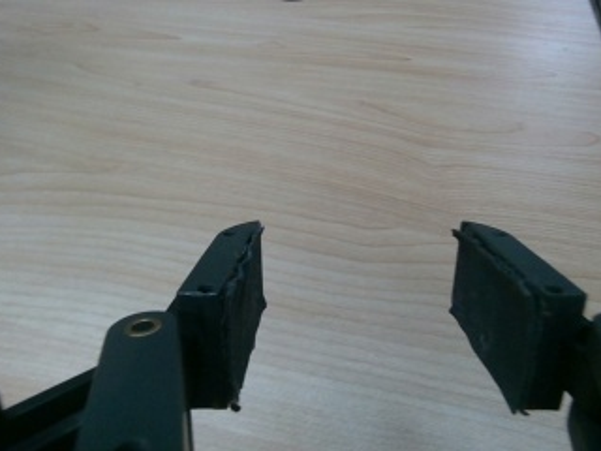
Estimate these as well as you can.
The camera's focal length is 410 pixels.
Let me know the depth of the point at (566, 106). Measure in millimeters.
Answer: 243 mm
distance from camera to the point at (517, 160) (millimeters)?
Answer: 217 mm
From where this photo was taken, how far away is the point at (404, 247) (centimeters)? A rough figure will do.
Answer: 19 cm
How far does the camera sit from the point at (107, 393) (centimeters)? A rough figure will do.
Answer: 6 cm
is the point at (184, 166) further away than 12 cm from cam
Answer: yes
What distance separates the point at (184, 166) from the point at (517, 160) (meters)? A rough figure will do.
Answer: 0.18 m
